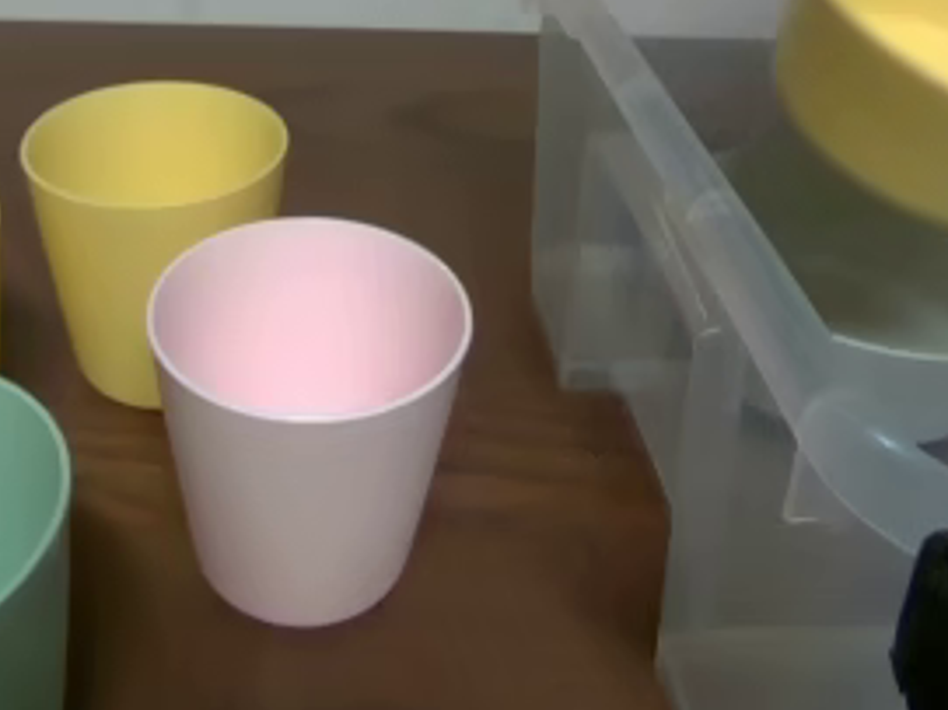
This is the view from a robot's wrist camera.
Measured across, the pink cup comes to six centimetres.
